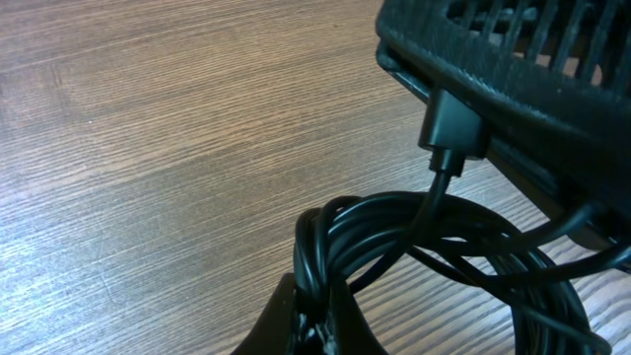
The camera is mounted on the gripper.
Going by depth from the camera, is the spot at pixel (439,340) the nearer one relative to the spot at pixel (462,46)?
no
Tell me how far into the scene the spot at pixel (178,211) sits, measured from the camera. Measure in mm. Just the number.
221
If you stretched a string from the spot at pixel (230,183) straight to the spot at pixel (178,211), how long would it be (mm)? Just the number.
40
Is the separation between the spot at pixel (141,283) and the camera under 160 mm?
no
Is it more than 200 mm from the camera to the spot at pixel (41,18)?
yes
the depth at the spot at pixel (230,183) (mm)? Just the number.
234
Distance between the spot at pixel (41,18) and the spot at pixel (141,283) please
Measure in mm. Just the number.
211
What's the depth of the spot at pixel (603,337) in this frame (mm)? Just the number.
265
